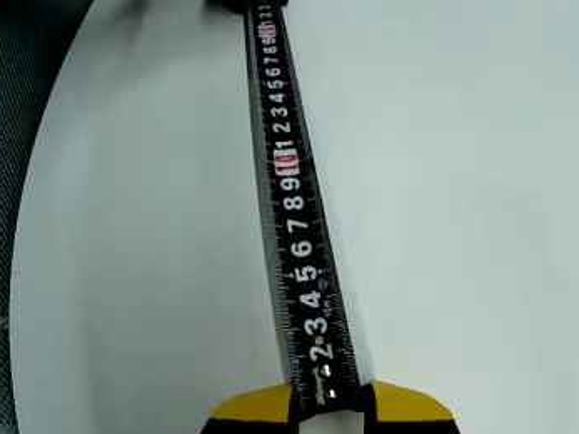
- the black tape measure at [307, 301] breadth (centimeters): 2.3
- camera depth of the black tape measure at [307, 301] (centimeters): 11.8
